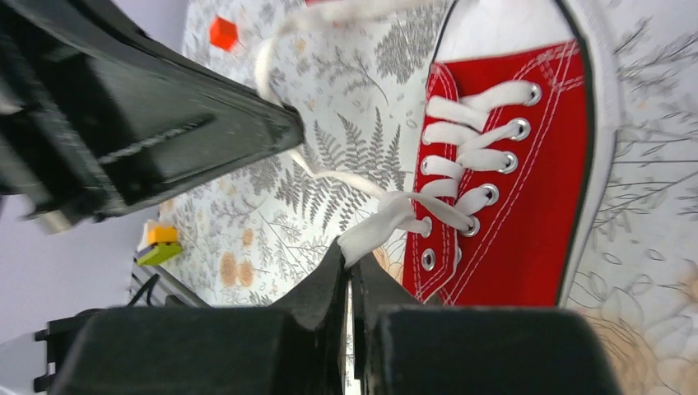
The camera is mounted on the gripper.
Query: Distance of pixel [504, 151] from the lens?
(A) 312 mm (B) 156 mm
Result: (B)
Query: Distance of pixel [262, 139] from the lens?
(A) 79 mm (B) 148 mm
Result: (B)
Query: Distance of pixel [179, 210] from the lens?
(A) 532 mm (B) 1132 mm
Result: (A)
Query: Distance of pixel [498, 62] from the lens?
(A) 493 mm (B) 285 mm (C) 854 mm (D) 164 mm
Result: (D)
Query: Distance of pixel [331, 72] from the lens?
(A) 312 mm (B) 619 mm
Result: (A)
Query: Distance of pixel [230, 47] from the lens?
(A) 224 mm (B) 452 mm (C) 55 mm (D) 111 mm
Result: (B)
